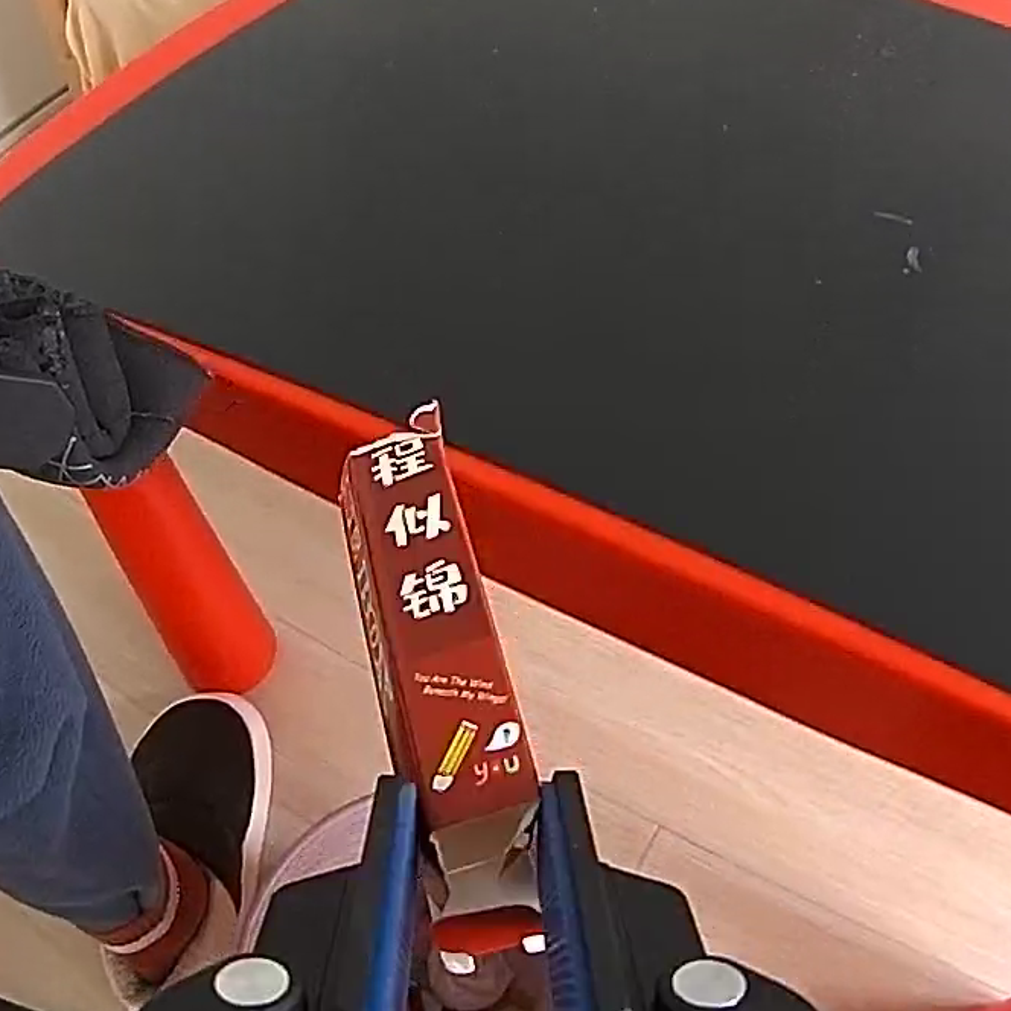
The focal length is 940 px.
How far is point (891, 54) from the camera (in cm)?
39.3
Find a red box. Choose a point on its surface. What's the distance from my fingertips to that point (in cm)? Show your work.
Where the fingertips would meet: pixel (477, 834), depth: about 12.9 cm
Red box: pixel (456, 733), depth: about 12.5 cm
Forward = object depth - fingertip depth = 12.5 - 12.9 = -0.4 cm
Right of the fingertips: about -0.3 cm
Down from the fingertips: about -1.5 cm
Total distance = sqrt(forward^2 + right^2 + down^2) = sqrt((-0.4)^2 + (-0.3)^2 + (-1.5)^2) = 1.6 cm
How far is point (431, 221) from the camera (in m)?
0.334
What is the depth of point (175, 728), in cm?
72.0
